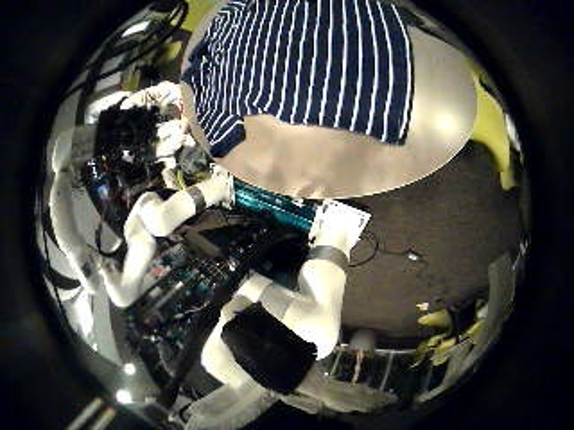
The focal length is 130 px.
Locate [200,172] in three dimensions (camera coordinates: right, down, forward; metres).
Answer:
(-0.989, -0.464, 1.445)

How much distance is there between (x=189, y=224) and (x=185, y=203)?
1.26 m

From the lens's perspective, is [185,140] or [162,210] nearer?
[162,210]

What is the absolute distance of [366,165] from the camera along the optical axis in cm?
22.2

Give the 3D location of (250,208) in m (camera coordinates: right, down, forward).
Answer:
(-0.126, -0.011, 0.525)

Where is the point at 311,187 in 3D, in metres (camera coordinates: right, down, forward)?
(0.065, -0.055, 0.300)

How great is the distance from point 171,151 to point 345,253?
3.909ft

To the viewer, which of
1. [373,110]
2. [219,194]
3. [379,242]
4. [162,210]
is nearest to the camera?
[373,110]

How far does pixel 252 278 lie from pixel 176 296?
183.37 inches

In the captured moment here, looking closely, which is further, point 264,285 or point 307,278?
point 307,278

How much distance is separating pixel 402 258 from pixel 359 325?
179.5cm

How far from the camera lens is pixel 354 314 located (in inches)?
64.81

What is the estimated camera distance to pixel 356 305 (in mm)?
1528

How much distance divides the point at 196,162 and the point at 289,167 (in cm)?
142.8

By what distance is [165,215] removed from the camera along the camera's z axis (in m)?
0.31

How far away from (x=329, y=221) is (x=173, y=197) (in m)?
0.47

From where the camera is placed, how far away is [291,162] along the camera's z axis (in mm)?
293

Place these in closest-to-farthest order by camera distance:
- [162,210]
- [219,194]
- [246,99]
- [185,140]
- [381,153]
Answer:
1. [381,153]
2. [246,99]
3. [162,210]
4. [219,194]
5. [185,140]

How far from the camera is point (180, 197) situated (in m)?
0.36

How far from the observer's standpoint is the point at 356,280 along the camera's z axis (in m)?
1.33

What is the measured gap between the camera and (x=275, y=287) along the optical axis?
194 mm

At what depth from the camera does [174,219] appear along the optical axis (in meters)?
0.34

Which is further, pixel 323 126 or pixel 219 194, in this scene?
pixel 219 194
